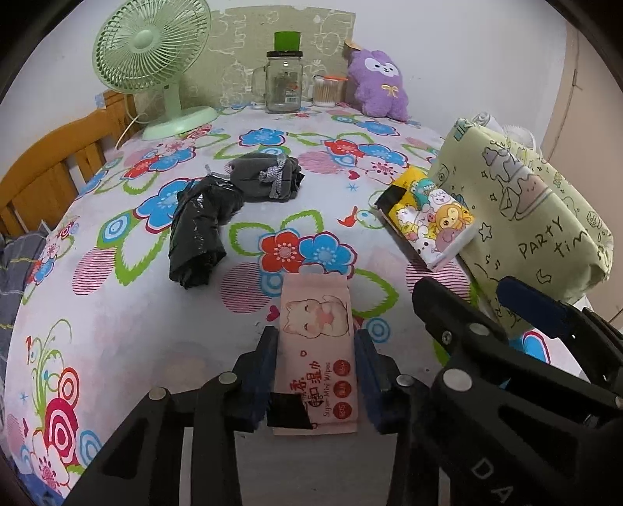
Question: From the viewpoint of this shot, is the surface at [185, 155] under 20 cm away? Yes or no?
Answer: No

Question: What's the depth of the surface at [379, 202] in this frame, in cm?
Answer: It's about 18.5 cm away.

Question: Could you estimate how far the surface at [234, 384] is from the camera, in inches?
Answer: Estimated at 2.8 in.

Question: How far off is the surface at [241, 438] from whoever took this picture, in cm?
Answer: Estimated at 9.1 cm.

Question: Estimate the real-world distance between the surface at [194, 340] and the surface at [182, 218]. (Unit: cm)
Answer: Best guess: 7.9 cm.

